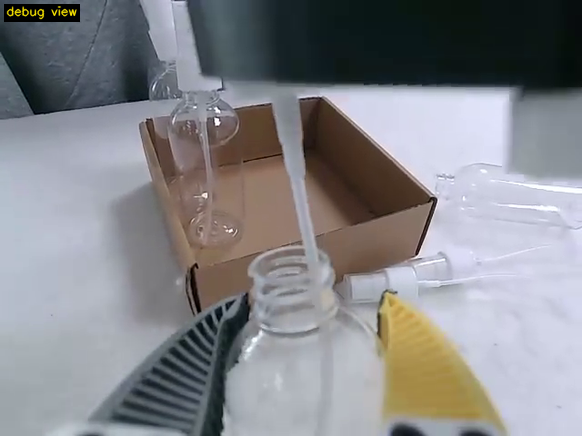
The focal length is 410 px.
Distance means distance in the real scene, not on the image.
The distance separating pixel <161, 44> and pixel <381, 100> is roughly 284 millimetres.
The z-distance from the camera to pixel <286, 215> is 314 millimetres.
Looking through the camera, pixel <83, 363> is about 221 millimetres away.
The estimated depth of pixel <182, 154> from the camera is 253 millimetres.
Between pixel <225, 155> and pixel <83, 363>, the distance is 196 millimetres.
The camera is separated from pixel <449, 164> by 372 millimetres.
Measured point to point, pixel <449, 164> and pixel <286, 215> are 164 millimetres apart.
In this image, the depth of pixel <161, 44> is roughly 238 millimetres.
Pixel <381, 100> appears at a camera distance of 459 millimetres.
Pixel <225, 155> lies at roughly 354 millimetres from the camera.
